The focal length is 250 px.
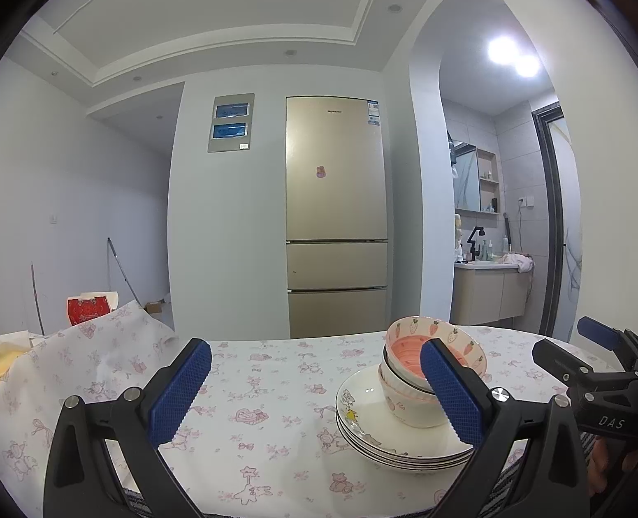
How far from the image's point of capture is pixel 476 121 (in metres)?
1.84

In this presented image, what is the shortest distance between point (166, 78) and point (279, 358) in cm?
245.0

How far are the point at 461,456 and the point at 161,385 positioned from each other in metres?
0.25

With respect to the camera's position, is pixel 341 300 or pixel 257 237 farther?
pixel 257 237

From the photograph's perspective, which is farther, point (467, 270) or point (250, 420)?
point (467, 270)

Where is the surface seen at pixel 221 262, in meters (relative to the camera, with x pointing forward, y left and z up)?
(1.723, 0.704, -0.025)

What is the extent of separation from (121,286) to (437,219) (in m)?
3.37

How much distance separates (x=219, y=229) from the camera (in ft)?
5.59

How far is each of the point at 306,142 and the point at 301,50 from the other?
1071mm

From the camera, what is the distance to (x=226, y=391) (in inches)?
13.60

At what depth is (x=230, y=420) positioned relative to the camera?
273mm

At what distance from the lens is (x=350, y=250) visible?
1275 millimetres

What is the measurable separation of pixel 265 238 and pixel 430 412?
1646 millimetres

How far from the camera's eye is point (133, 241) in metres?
2.69

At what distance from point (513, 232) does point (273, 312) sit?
2222 millimetres

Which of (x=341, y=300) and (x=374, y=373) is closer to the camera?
(x=374, y=373)

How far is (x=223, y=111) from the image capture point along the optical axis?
1.62 m

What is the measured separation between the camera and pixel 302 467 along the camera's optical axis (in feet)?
0.65

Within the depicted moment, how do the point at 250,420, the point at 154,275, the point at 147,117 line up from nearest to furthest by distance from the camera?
1. the point at 250,420
2. the point at 147,117
3. the point at 154,275

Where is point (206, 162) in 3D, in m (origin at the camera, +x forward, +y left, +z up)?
(1.651, 0.836, 0.727)

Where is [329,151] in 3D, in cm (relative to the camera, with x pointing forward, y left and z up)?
(123.0, -5.6, 55.7)

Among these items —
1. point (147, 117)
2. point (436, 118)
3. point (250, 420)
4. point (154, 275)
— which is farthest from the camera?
point (154, 275)

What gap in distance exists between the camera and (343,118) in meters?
1.22
